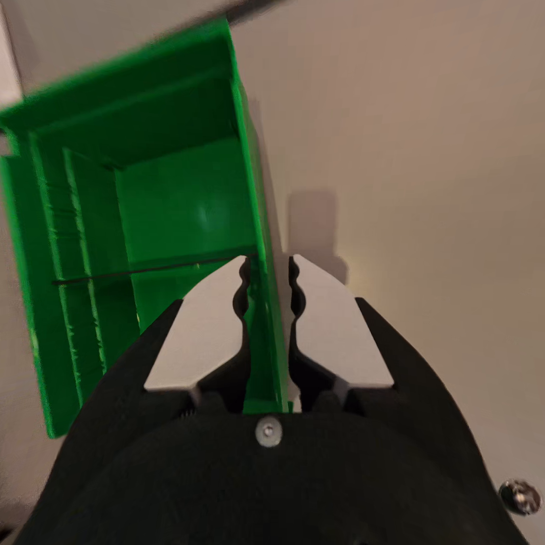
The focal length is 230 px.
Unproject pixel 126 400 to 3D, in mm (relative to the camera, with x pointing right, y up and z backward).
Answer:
(-38, -34, -60)

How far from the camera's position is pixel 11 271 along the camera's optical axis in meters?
0.332

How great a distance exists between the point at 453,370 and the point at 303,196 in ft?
0.746

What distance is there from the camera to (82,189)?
0.245 metres

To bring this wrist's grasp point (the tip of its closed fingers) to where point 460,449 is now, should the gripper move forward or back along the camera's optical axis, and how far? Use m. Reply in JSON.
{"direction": "back", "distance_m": 0.094}

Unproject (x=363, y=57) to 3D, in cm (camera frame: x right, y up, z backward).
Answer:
(8.7, 20.5, -21.8)

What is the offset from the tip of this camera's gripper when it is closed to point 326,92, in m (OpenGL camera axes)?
(0.055, 0.172, -0.082)

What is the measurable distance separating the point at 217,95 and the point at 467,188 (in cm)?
23.7

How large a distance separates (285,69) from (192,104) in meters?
0.108

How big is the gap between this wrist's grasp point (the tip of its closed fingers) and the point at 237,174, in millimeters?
151

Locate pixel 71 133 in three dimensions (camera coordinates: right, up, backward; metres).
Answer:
(-0.188, 0.130, -0.214)

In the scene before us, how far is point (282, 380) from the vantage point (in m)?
0.179

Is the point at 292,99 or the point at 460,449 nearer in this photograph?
the point at 460,449

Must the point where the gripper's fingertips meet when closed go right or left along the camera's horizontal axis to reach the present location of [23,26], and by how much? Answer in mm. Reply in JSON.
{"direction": "left", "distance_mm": 318}

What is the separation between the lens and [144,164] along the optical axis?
0.898 feet

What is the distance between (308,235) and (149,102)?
0.182 m

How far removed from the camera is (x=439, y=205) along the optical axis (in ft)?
0.707

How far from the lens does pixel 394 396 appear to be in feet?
0.200

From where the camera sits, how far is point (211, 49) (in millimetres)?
156

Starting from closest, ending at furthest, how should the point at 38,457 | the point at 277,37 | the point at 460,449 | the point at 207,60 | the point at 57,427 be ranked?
1. the point at 460,449
2. the point at 207,60
3. the point at 57,427
4. the point at 277,37
5. the point at 38,457

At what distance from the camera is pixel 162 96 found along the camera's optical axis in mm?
188

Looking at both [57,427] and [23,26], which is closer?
[57,427]

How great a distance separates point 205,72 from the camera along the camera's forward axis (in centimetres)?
17.2

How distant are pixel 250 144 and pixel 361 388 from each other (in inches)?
6.48

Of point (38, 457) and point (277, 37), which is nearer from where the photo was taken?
point (277, 37)

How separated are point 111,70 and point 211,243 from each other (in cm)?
15.6

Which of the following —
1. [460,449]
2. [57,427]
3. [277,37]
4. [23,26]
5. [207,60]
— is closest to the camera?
[460,449]
